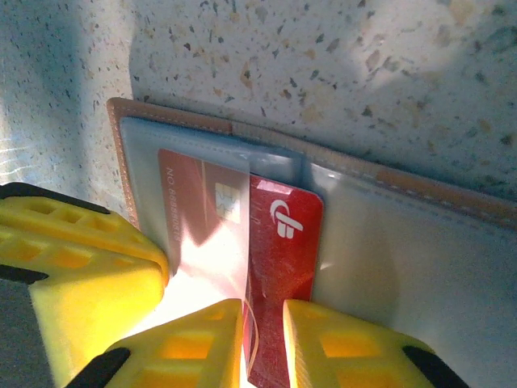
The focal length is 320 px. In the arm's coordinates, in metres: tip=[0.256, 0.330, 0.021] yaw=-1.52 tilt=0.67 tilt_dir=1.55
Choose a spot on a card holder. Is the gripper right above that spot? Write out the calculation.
Card holder: pixel (121, 153)
Going straight down, the gripper lands at: (267, 311)
Gap right in the image ≈ -0.067 m
Gap up in the image ≈ 0.037 m
Image right, in the arm's axes = (cos(yaw), sin(yaw)) = (cos(-1.52), sin(-1.52)) = (0.051, -0.999)
Image up, in the arm's axes = (-sin(yaw), cos(yaw)) = (0.999, 0.051)
Move = gap right · image right + gap up · image up = -0.067 · (0.051, -0.999) + 0.037 · (0.999, 0.051) = (0.034, 0.069) m
New position = tip + move = (0.256, 0.330) + (0.034, 0.069) = (0.290, 0.399) m
Length of the move = √(0.034² + 0.069²) = 0.077 m
Lined up (within 0.02 m)? 0.077 ≥ 0.02, so no
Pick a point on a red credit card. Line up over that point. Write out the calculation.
Red credit card: pixel (284, 234)
Going straight down, the gripper lands at: (267, 311)
Gap right in the image ≈ 0.005 m
Gap up in the image ≈ 0.028 m
Image right, in the arm's axes = (cos(yaw), sin(yaw)) = (cos(-1.52), sin(-1.52)) = (0.051, -0.999)
Image up, in the arm's axes = (-sin(yaw), cos(yaw)) = (0.999, 0.051)
Move = gap right · image right + gap up · image up = 0.005 · (0.051, -0.999) + 0.028 · (0.999, 0.051) = (0.028, -0.004) m
New position = tip + move = (0.256, 0.330) + (0.028, -0.004) = (0.284, 0.326) m
Length of the move = √(0.028² + (-0.004)²) = 0.028 m
Lined up already (within 0.02 m)? 0.028 ≥ 0.02, so no
